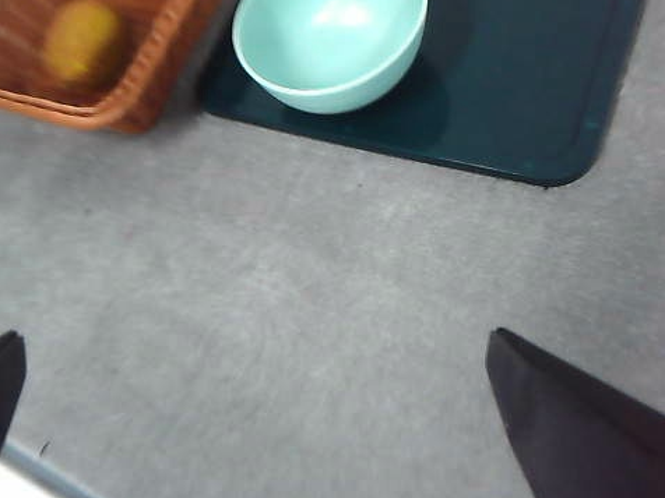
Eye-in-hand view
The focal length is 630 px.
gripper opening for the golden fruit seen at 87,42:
57mm.
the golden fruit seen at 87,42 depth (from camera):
454mm.
